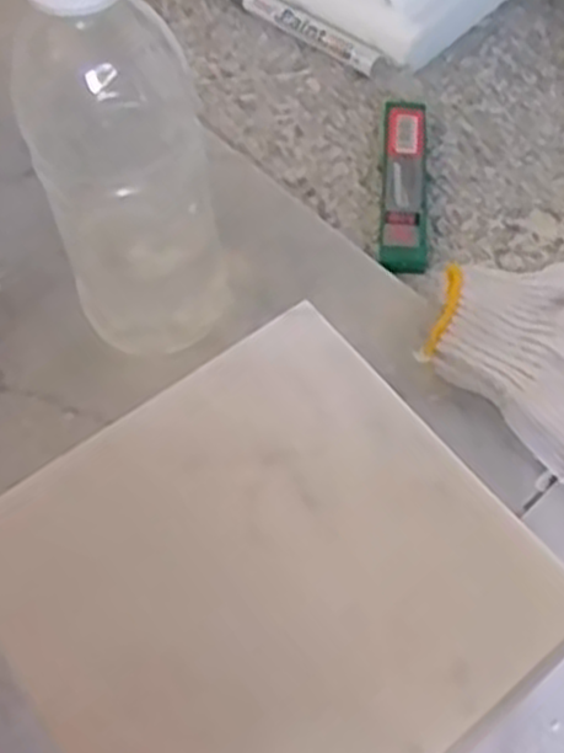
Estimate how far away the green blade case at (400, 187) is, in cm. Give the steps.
Endpoints: (403, 101), (402, 273)
True size: about 9.0 cm
Apparent size = sqrt((403 - 402)^2 + (273 - 101)^2) = 172 px
Focal length: about 970 px
Depth = focal length * true size / apparent size = 970 * 9.0 / 172 = 50.8 cm
